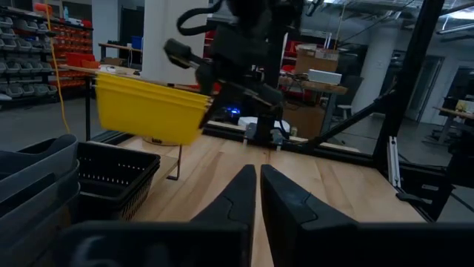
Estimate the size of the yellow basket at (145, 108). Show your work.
Actual span ≈ 13.8 cm
Opposite edges: (98, 99), (200, 120)
Span in the image = √((200 - 98)² + (120 - 99)²) = 104 px
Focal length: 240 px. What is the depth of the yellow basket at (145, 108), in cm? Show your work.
Distance from the camera = focal length · actual span / span in the image = 240 · 13.8 / 104 = 31.8 cm
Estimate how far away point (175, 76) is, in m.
0.62
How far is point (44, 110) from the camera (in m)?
3.30
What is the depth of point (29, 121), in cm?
285.8
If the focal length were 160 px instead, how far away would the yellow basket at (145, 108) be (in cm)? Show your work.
Distance from the camera = focal length · actual span / span in the image = 160 · 13.8 / 104 = 21.2 cm
